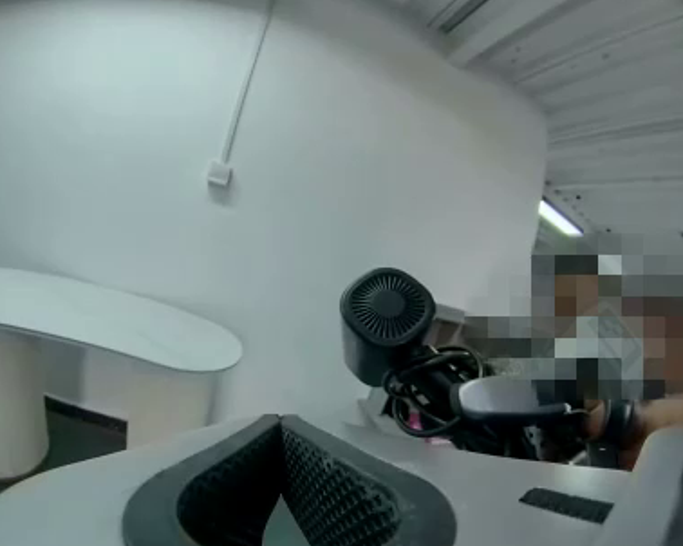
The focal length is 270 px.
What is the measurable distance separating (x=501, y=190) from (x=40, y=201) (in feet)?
7.964

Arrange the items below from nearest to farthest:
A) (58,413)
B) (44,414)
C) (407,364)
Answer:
1. (407,364)
2. (44,414)
3. (58,413)

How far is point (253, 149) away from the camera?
3.500 ft

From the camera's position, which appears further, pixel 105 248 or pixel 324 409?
pixel 324 409

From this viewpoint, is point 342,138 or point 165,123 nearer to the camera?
point 165,123

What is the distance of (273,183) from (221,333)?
0.664m

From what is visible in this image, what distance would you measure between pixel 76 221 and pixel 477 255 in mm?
2047

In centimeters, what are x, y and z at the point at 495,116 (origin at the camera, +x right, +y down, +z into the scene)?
(98.2, -93.8, 152.8)

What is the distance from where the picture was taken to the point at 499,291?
1.668 meters

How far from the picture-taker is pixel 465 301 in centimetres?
157.2

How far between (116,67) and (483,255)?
2117 mm

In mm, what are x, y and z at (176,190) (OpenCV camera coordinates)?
(-672, -358, 973)

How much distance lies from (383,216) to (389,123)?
17.91 inches

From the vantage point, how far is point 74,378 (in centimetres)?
85.3

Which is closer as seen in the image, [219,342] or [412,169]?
[219,342]

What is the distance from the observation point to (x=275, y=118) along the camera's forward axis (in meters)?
1.082

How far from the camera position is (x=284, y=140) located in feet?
3.634

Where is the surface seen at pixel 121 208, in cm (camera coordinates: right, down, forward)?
(-90.5, -28.9, 89.3)

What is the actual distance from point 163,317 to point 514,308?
200.4 centimetres

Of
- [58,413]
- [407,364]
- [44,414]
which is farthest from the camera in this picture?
[58,413]

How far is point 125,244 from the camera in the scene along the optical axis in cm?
91.6

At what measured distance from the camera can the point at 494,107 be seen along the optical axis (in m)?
1.521

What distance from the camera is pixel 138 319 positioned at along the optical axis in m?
0.740
